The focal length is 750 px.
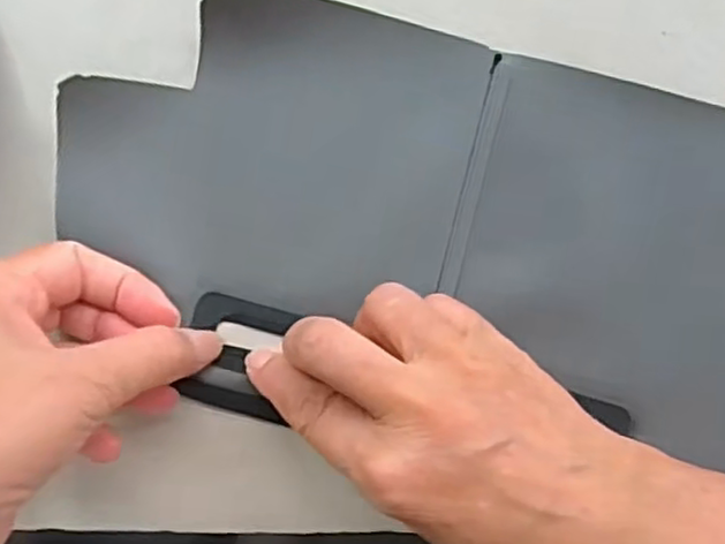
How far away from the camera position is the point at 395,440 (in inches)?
9.66

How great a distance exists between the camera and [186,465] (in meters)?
0.324

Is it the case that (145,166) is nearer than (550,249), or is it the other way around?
(550,249)

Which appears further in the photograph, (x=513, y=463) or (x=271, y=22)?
(x=271, y=22)

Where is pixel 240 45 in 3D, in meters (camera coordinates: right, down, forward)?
(-0.043, -0.086, 0.318)

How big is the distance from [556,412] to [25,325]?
18.2cm

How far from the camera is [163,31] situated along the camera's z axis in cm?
32.6

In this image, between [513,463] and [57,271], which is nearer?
[513,463]

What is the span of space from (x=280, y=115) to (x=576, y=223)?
0.402ft

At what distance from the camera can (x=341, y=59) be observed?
0.310m

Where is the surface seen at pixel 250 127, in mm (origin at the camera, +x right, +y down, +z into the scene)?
(-39, -55, 316)

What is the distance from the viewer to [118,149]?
0.320 metres

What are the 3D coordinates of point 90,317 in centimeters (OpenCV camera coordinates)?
(-10.0, 1.9, 31.9)

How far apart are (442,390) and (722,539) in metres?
0.109

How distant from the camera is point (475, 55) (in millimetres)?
296

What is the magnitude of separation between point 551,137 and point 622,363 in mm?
93

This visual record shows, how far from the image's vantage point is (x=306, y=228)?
1.017ft

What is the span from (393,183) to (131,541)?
0.916 m

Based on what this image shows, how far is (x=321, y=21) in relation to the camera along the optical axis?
1.020ft

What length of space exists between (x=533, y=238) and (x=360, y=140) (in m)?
0.077

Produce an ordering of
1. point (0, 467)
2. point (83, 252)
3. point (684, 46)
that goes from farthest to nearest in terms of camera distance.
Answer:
point (83, 252), point (684, 46), point (0, 467)

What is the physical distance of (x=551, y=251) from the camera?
0.291 metres

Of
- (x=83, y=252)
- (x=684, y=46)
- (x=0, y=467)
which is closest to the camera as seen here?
(x=0, y=467)
